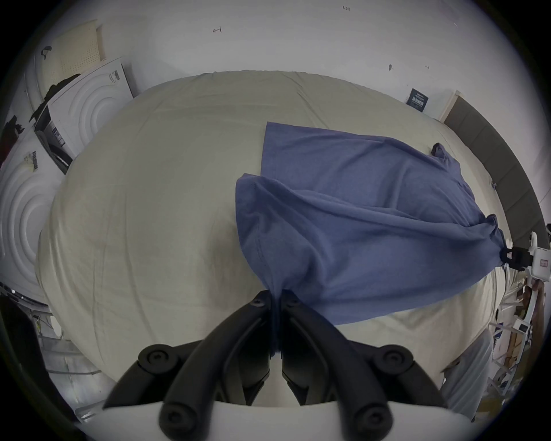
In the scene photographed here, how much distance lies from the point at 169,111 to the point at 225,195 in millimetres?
382

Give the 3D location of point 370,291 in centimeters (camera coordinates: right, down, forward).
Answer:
(9.9, 7.4, 14.2)

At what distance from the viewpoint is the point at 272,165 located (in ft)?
0.73

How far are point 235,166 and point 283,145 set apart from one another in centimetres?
8.4

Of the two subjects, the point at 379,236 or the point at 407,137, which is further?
the point at 407,137

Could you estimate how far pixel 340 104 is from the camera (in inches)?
14.33

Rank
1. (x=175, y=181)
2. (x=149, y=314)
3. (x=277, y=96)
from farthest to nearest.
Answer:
(x=277, y=96) > (x=175, y=181) > (x=149, y=314)

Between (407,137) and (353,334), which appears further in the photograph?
(407,137)

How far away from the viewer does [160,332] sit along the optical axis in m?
0.12

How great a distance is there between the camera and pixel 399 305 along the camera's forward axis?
0.14 meters

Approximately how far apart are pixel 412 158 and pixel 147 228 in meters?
0.48

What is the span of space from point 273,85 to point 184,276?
58.2 centimetres

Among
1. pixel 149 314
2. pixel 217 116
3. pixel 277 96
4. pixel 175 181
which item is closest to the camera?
pixel 149 314

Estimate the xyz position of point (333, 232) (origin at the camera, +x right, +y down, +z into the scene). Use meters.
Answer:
(0.063, 0.012, 0.170)

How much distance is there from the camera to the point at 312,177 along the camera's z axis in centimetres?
21.2

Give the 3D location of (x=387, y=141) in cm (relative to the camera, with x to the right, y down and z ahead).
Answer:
(23.1, -16.5, 25.9)

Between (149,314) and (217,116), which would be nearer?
(149,314)

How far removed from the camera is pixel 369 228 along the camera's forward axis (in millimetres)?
175

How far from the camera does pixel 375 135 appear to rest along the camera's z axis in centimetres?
29.8

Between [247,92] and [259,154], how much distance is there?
30.5 cm

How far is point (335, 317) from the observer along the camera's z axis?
0.445 ft

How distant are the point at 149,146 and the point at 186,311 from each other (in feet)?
1.06

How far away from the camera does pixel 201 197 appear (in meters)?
0.20
